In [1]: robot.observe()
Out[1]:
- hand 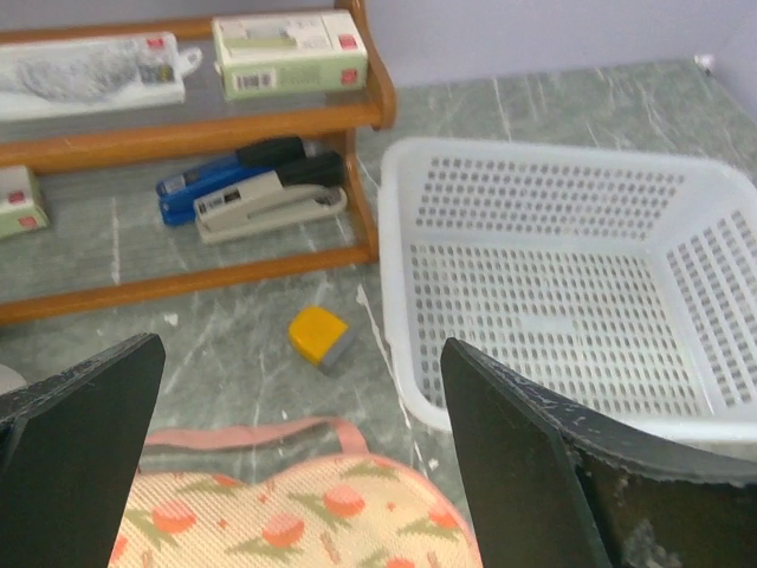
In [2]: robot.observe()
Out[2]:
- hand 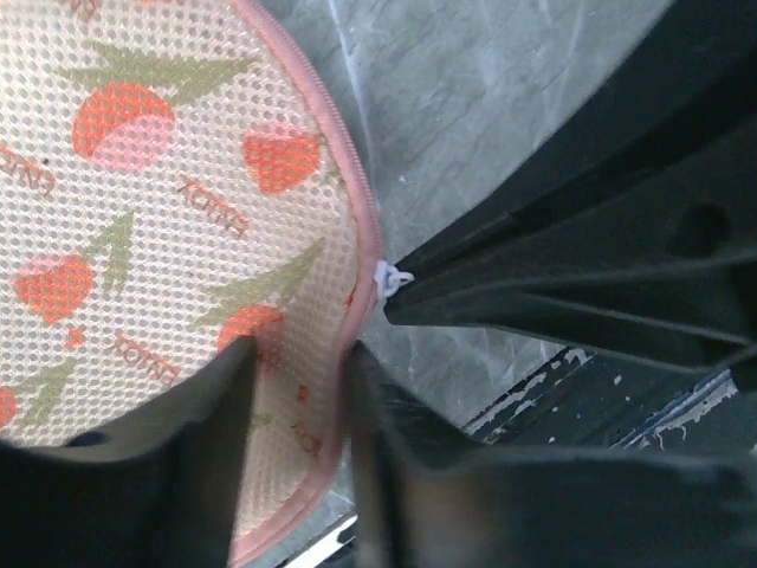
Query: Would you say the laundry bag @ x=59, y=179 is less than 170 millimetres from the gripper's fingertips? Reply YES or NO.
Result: YES
